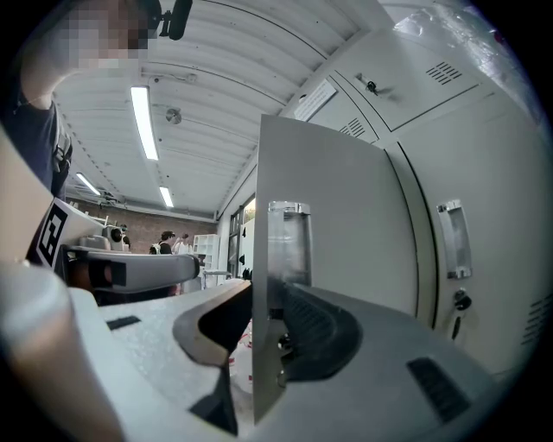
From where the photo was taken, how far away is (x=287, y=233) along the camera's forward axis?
117mm

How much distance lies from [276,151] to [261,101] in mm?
1753

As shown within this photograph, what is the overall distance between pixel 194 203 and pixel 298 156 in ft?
14.87

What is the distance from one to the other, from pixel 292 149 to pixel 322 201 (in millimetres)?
70

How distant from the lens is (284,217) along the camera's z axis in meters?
0.12

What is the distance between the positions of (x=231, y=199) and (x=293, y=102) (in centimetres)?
270.4

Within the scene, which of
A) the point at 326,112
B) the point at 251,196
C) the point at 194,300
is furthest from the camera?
the point at 251,196

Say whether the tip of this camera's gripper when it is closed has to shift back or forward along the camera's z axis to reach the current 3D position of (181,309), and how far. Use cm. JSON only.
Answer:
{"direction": "back", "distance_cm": 5.7}

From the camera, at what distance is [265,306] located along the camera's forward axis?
10.1 centimetres

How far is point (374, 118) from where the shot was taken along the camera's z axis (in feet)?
0.69

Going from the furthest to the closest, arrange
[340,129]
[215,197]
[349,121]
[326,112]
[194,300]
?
[215,197], [326,112], [340,129], [349,121], [194,300]

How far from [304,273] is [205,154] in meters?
2.56

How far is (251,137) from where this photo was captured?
70.13 inches

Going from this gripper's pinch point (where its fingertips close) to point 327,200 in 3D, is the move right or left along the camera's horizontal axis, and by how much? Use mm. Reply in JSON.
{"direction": "right", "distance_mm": 66}

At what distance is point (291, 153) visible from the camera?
0.14 meters

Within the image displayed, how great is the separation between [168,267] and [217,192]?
3.65 metres

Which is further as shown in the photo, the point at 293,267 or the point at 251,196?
the point at 251,196

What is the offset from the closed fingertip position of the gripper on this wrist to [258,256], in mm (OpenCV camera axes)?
(-3, -21, 5)

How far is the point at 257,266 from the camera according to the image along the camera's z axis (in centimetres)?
10.9

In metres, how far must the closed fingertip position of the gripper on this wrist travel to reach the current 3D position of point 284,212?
0.07

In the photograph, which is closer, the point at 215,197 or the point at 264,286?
the point at 264,286

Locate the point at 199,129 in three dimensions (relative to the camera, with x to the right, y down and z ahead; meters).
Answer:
(-1.036, -1.334, 1.531)

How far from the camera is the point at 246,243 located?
2.88 metres

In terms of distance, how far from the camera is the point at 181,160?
2.08m

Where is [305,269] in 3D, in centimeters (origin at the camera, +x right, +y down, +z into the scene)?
(3.1, 4.4, 11.1)

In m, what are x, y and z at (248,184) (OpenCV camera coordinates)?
(-0.444, -0.728, 2.538)

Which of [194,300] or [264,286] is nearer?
[194,300]
